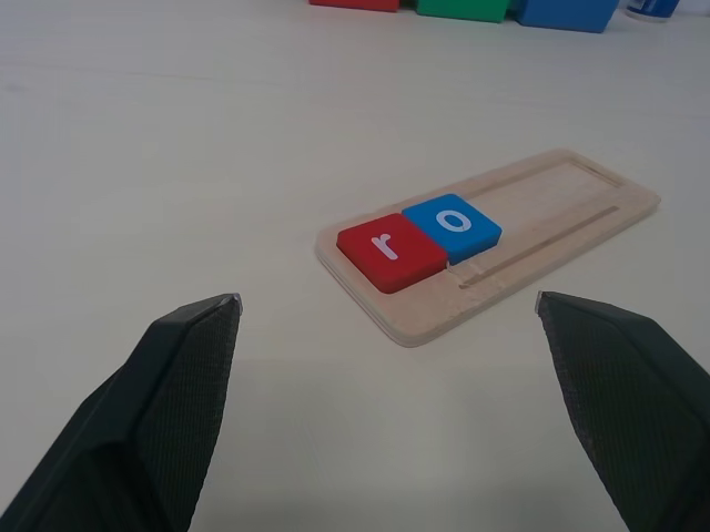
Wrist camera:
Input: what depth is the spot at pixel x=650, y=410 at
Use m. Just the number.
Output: 0.067
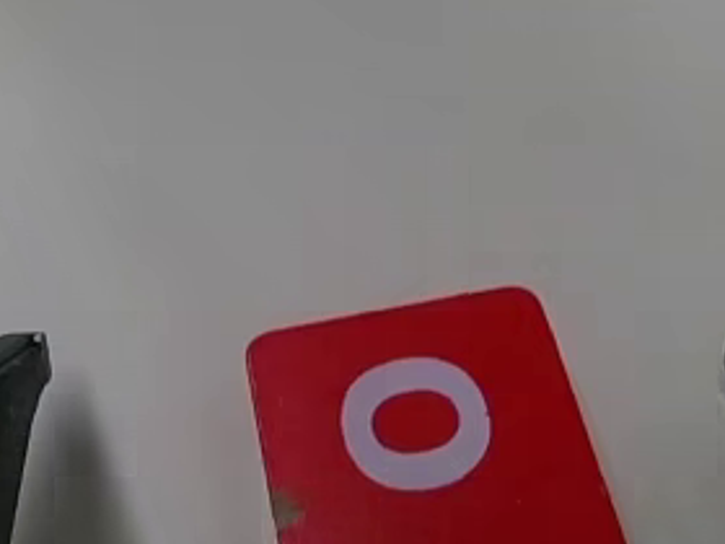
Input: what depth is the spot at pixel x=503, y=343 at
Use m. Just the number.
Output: 0.106
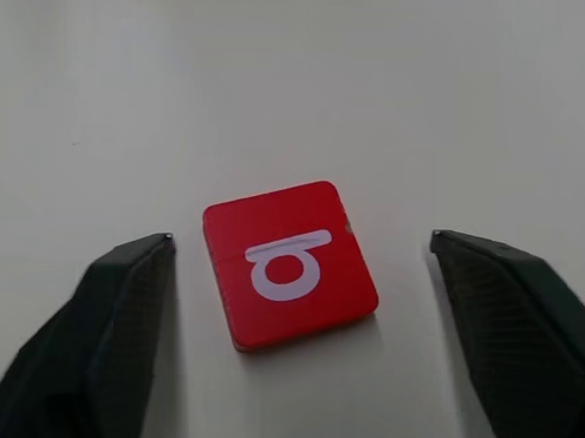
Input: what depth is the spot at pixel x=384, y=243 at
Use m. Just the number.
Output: 0.116
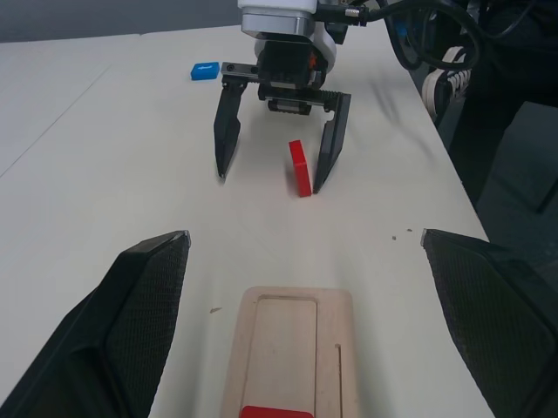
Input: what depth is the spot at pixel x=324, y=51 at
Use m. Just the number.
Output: 0.241
